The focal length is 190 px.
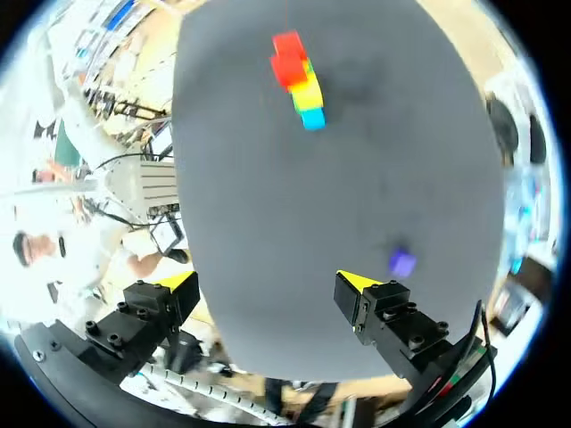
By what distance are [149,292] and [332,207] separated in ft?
0.829

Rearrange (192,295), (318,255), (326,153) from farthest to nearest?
(318,255)
(326,153)
(192,295)

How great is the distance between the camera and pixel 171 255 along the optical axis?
1320mm

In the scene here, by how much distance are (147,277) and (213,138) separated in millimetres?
1179

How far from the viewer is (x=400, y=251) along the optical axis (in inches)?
9.18

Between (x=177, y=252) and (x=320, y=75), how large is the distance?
1.480 m

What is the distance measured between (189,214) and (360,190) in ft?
1.053

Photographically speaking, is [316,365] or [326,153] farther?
[316,365]

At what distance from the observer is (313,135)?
265 mm

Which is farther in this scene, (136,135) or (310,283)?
(136,135)

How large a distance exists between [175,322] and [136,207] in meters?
0.578

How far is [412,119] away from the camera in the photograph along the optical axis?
207mm

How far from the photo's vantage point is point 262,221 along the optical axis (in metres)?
0.309

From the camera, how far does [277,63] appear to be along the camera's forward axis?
150 mm

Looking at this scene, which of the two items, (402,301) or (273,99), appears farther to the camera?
(273,99)

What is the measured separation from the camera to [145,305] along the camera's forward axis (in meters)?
0.057

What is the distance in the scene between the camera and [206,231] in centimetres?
35.2

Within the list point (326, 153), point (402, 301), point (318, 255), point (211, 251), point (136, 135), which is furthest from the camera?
point (136, 135)

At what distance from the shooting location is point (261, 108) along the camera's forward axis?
287mm

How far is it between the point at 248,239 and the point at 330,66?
333 mm

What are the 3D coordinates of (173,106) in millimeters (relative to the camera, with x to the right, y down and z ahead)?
(-236, -241, 358)

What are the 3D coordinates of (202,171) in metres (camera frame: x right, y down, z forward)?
(-0.135, -0.069, 0.341)

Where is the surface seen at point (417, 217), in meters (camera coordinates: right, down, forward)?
(0.220, 0.015, 0.223)
